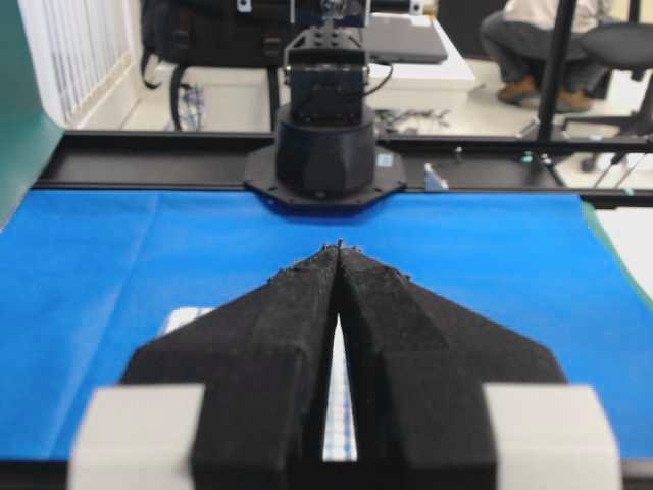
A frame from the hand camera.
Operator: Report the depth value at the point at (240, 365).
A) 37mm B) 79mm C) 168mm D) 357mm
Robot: B
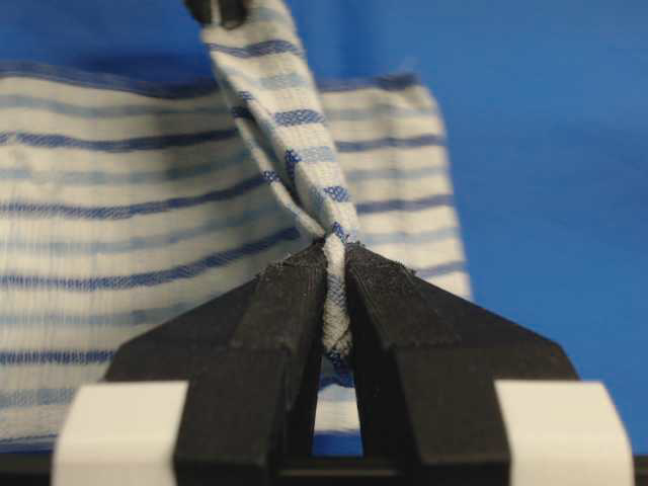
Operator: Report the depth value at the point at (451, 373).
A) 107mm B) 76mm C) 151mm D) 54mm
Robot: B
